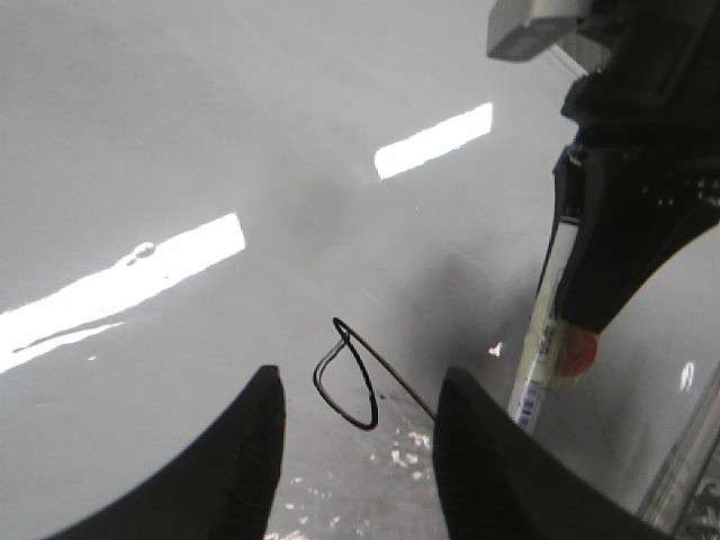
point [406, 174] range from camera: 14.8 inches
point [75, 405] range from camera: 8.3 inches
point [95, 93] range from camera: 11.9 inches
